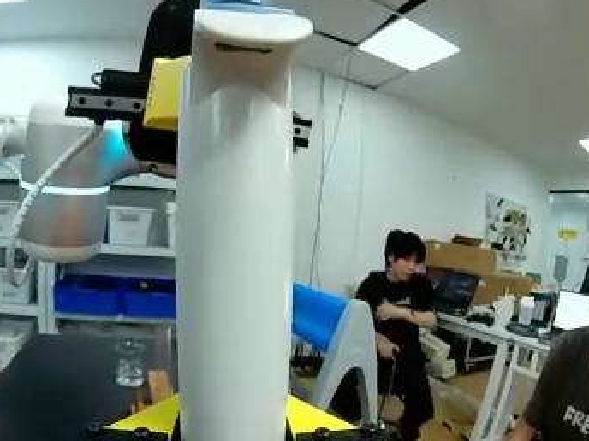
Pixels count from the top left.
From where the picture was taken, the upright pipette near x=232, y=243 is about 7.0 cm away.
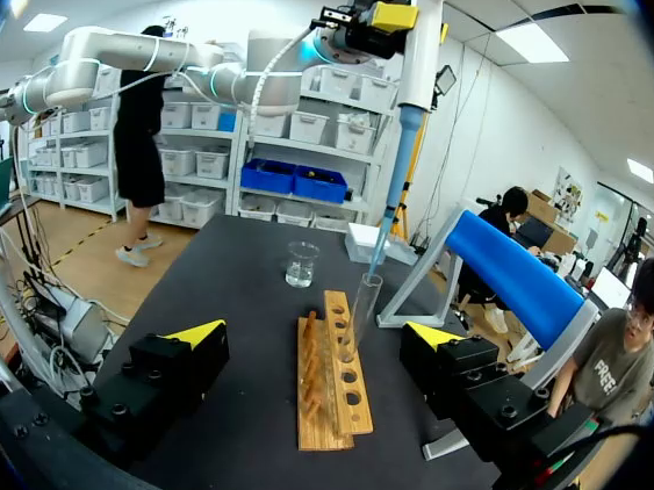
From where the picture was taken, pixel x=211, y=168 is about 185.4 cm away.
